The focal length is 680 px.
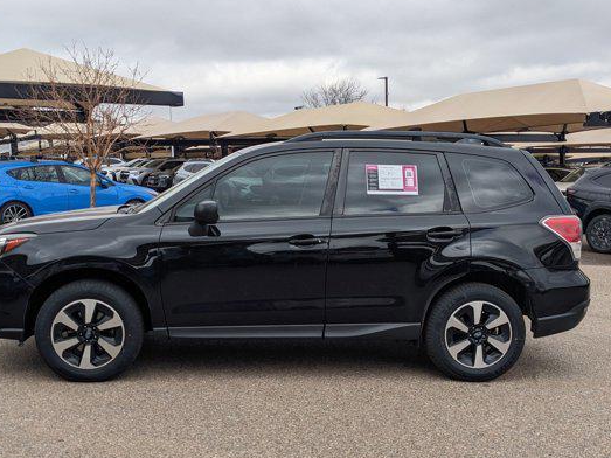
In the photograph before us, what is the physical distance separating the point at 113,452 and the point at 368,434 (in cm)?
138

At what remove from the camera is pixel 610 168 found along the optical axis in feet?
39.2

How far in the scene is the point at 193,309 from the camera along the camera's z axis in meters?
4.58

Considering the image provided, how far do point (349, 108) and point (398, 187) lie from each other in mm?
17343

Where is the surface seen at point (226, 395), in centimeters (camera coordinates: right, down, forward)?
(-51, 107, 441)

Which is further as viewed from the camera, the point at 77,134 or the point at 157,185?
the point at 157,185

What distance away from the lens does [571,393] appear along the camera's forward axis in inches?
181

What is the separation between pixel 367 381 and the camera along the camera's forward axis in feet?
15.6

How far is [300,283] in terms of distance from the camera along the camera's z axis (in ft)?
15.1

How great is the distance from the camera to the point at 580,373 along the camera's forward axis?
5032 mm

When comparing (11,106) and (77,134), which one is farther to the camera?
(11,106)

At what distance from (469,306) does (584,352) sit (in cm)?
149

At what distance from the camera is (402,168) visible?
16.0 ft

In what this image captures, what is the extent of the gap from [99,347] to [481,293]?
8.54ft

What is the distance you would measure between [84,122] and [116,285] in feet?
37.0

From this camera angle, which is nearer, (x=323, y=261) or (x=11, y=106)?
(x=323, y=261)

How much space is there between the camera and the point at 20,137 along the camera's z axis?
3133 cm

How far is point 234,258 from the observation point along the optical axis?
4.56 m

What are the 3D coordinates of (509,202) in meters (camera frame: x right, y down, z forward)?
(1.45, -0.19, 4.92)

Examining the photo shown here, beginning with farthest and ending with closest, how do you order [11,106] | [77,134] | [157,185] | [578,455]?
[157,185], [11,106], [77,134], [578,455]

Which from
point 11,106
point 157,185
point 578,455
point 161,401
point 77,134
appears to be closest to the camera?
point 578,455

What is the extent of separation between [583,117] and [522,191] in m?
11.5

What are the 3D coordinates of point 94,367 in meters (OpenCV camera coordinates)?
(-1.41, 0.92, 4.54)
